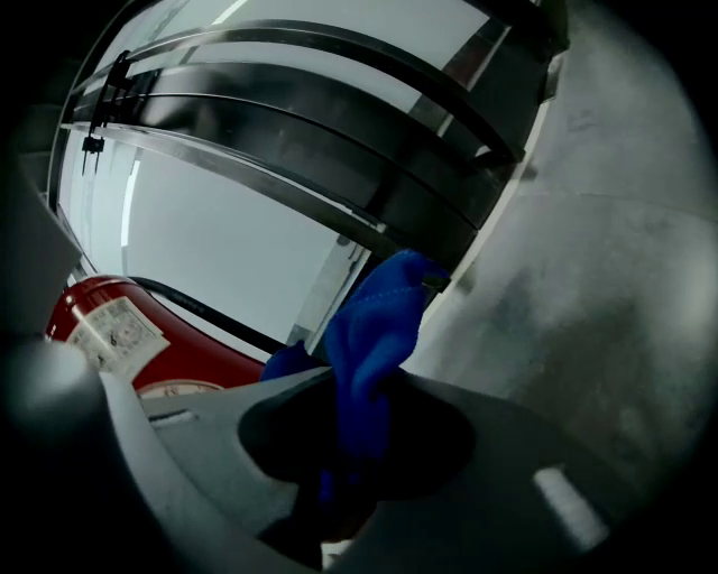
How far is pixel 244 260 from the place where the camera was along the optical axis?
0.950 ft

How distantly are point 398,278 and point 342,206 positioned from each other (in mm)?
213

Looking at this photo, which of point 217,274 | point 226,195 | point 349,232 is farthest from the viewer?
point 217,274

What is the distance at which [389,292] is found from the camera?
0.325 ft

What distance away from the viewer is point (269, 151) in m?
0.219

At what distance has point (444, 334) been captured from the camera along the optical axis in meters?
0.260

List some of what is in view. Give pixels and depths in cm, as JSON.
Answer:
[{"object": "blue cloth", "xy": [376, 326], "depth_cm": 9.6}]

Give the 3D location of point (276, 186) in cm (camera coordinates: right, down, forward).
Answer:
(-9.8, -11.6, 16.9)

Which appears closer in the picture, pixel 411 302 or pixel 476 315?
pixel 411 302

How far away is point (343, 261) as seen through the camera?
0.995 feet

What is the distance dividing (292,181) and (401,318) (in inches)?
10.88

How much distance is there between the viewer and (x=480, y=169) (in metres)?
0.234

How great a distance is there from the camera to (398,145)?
22.6 cm

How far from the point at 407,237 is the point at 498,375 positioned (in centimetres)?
24.1

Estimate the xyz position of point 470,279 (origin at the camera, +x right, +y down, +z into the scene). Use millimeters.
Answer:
(188, -10, 259)

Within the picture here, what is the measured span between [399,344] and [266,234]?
0.961ft

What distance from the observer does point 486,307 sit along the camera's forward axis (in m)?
0.208
